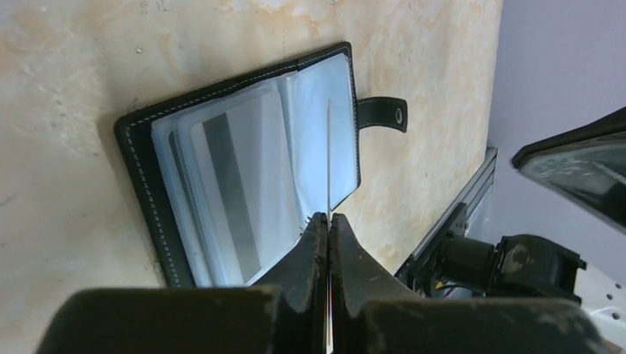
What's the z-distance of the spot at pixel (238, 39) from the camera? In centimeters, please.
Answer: About 17.1 centimeters
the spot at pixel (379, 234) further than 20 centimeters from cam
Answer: Yes
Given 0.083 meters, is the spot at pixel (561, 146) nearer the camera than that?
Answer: No
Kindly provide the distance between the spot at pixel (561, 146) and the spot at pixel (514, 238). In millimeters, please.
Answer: About 287 millimeters
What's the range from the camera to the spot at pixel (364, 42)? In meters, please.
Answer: About 0.256 meters
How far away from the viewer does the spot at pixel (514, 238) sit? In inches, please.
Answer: About 17.2 inches
